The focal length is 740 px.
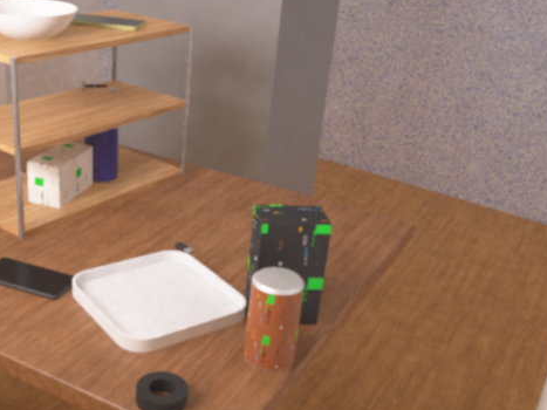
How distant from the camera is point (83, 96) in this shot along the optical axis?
4.775 feet

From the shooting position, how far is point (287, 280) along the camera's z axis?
0.938m

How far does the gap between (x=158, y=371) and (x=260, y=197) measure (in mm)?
634

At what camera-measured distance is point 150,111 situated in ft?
4.606

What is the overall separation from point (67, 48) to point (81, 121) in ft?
0.551

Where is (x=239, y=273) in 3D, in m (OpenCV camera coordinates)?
(-0.054, 0.110, 1.192)

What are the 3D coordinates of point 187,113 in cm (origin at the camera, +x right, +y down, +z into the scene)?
(-17.2, -18.5, 149.6)

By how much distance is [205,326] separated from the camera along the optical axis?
1.018 m

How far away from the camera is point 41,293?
105.6 cm

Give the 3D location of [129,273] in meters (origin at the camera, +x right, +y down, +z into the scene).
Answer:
(-0.224, 0.107, 1.146)

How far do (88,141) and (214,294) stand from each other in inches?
18.55

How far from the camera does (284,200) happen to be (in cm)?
148.0

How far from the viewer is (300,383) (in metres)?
2.465

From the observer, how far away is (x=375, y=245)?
4.393 ft

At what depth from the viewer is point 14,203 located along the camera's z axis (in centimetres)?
131.6
